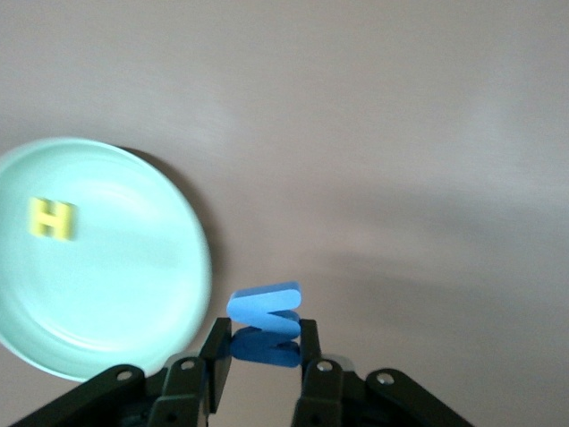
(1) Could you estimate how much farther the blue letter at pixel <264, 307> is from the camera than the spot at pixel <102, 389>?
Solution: 0.044 m
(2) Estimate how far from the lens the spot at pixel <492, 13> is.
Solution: 0.255 m
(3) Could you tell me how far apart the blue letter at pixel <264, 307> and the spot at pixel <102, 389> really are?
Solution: 0.064 m
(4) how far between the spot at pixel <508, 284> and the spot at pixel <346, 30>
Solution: 0.241 m
